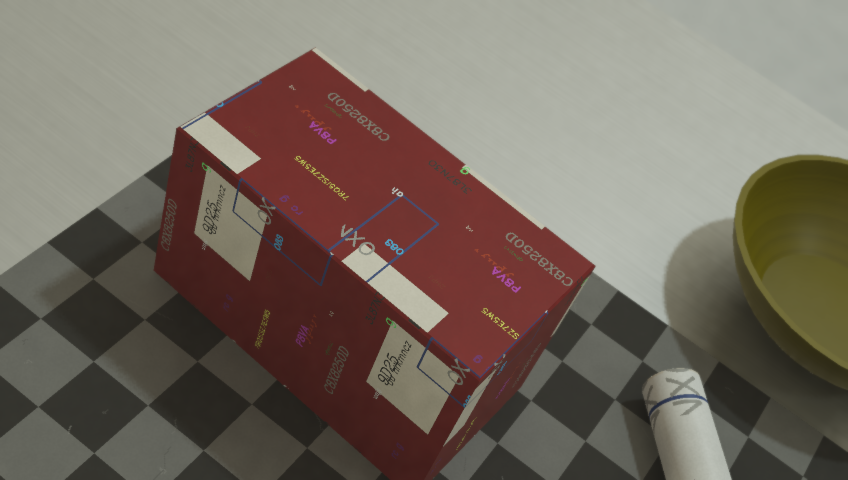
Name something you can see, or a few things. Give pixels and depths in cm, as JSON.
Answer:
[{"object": "box", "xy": [361, 263], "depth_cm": 33.3}]

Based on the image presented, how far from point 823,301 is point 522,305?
192 mm

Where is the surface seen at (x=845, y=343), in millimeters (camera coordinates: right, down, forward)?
(168, 41, 464)

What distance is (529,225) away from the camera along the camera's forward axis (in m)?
0.36

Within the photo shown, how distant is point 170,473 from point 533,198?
192 mm

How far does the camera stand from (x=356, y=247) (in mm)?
336

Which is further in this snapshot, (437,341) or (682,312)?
(682,312)

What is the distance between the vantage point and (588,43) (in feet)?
1.80

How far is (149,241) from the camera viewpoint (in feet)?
1.34

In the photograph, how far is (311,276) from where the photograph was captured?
34.3 cm

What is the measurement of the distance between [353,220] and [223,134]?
0.05 metres

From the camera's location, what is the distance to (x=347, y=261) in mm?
332

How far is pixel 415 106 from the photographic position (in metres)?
0.49

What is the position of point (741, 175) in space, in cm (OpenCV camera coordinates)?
(14.1, -2.9, 51.9)

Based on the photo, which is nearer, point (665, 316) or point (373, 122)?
point (373, 122)

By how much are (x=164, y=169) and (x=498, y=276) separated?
5.93 inches

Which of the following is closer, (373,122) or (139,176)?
(373,122)

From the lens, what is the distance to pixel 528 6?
55.6cm
